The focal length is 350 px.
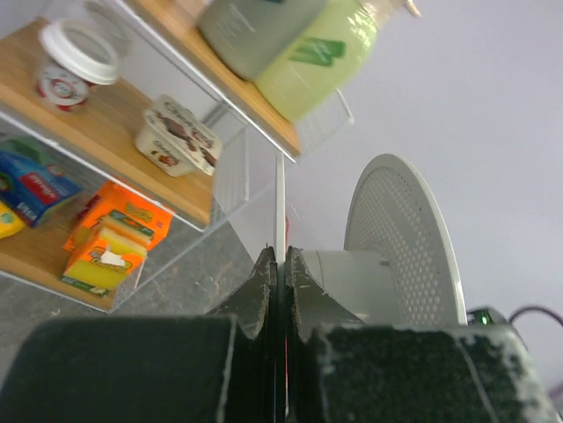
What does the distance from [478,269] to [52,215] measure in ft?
2.783

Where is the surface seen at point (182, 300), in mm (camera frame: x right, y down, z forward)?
(-208, 174, 684)

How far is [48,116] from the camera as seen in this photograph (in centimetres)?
35.6

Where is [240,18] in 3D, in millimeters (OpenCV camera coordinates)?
(-45, -188, 333)

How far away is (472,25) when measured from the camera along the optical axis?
74.3 cm

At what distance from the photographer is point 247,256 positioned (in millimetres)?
939

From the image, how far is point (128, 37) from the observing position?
416mm

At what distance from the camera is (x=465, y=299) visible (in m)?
0.801

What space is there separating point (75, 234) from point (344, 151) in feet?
1.991

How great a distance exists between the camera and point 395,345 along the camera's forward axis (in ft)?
0.105

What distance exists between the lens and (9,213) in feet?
1.558

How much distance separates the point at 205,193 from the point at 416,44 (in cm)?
61.8

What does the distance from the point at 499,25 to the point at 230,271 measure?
2.658 ft

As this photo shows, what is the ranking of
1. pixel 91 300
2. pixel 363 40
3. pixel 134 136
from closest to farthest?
pixel 363 40 → pixel 134 136 → pixel 91 300

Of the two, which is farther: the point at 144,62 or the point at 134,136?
the point at 144,62

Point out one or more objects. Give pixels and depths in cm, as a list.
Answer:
- grey hub (352, 268): 18.0 cm

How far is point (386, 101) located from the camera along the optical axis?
0.819m

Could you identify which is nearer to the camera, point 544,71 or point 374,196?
point 374,196
